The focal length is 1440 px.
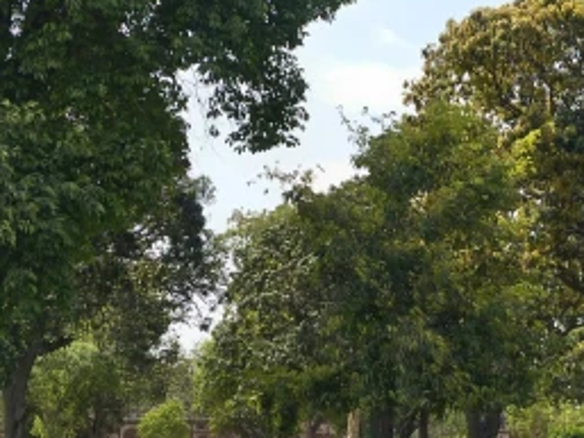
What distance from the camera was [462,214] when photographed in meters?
24.8

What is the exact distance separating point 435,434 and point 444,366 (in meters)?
47.5

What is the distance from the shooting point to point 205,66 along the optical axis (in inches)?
823

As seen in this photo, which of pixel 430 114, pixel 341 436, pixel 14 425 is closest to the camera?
pixel 430 114

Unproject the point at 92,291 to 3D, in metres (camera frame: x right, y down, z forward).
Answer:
(-4.48, 1.62, 33.00)

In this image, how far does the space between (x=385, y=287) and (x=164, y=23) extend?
614cm

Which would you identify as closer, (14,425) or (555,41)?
(555,41)

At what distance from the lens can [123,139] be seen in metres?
20.2

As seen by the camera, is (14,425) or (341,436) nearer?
(14,425)

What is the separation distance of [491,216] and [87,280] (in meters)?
10.1

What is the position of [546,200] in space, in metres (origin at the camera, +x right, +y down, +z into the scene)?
(5.27, -0.38, 29.65)

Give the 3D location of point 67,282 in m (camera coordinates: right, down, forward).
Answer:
(-3.01, 0.85, 19.70)

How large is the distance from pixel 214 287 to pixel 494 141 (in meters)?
18.5

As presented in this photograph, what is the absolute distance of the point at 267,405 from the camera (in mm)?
39054

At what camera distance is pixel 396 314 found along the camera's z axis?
24.0 metres

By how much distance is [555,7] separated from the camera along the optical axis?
29706mm

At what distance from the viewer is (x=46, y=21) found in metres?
20.0

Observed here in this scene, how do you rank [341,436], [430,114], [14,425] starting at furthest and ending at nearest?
[341,436], [14,425], [430,114]

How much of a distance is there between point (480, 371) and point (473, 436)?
1571 centimetres

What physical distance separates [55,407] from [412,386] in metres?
32.5

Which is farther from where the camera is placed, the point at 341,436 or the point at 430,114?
the point at 341,436

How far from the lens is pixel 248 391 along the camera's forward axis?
132 ft

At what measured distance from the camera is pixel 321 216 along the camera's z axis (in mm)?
24336
